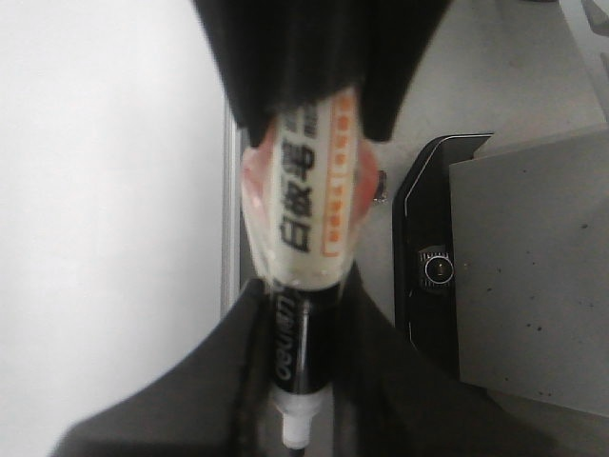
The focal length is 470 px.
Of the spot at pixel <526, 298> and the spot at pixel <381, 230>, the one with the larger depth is the spot at pixel <381, 230>.
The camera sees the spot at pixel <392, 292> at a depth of 95 cm.
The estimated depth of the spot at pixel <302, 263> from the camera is 10 cm.
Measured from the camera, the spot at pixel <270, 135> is 9 cm away.
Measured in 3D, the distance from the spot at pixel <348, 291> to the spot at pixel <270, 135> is 4 cm.
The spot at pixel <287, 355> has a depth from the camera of 11 cm.
